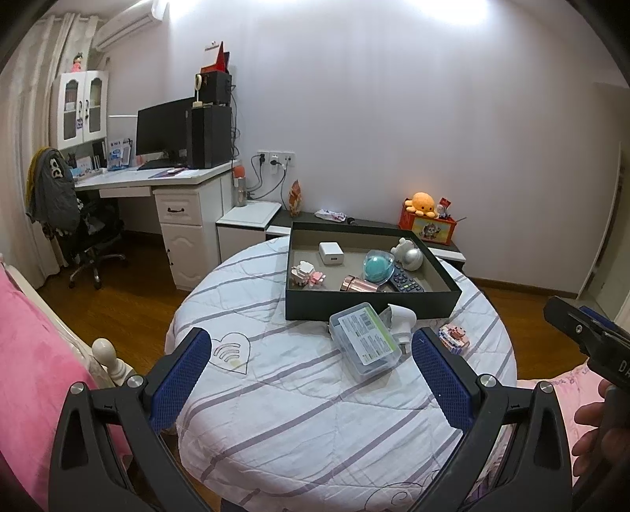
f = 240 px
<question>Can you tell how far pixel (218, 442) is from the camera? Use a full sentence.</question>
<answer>Pixel (218, 442) appears at a camera distance of 17.9 cm.</answer>
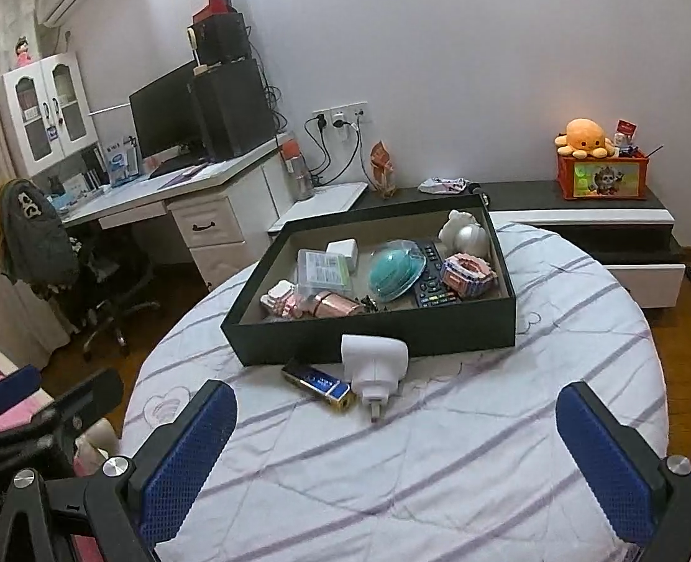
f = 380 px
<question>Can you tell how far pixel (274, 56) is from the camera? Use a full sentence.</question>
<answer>Pixel (274, 56) appears at a camera distance of 142.8 cm.</answer>
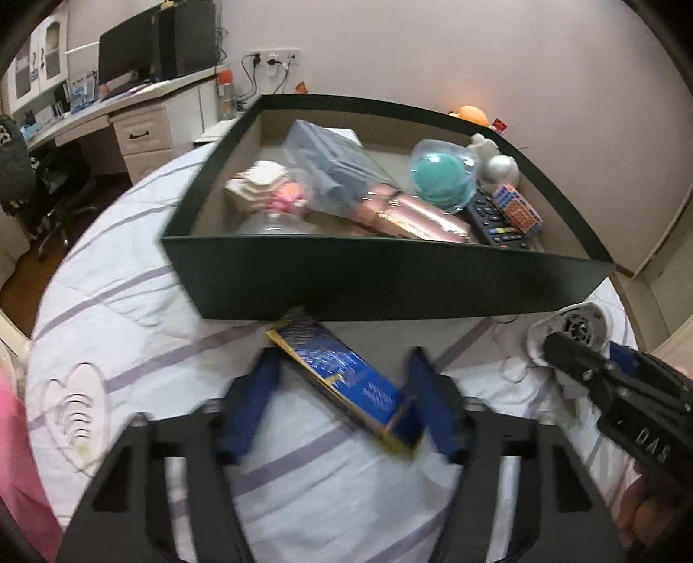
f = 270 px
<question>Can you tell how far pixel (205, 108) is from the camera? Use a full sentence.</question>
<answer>Pixel (205, 108) appears at a camera distance of 88.0 cm.</answer>
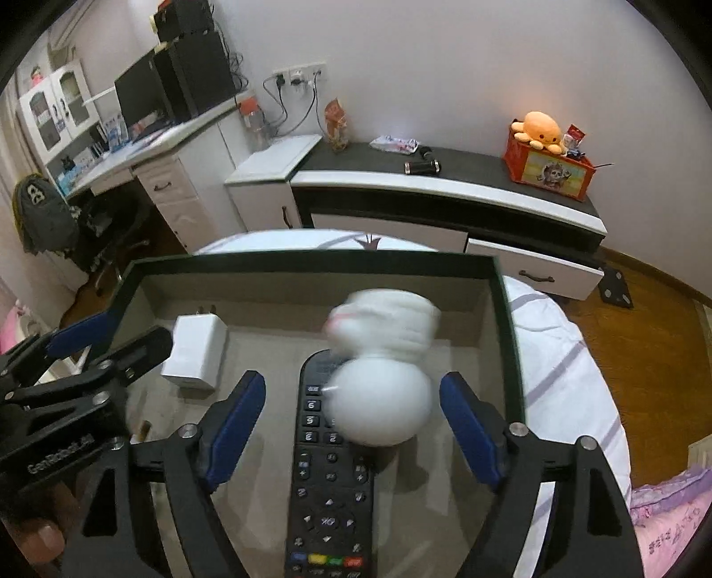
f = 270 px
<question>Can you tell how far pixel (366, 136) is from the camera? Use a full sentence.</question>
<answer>Pixel (366, 136) appears at a camera distance of 102.8 cm.</answer>
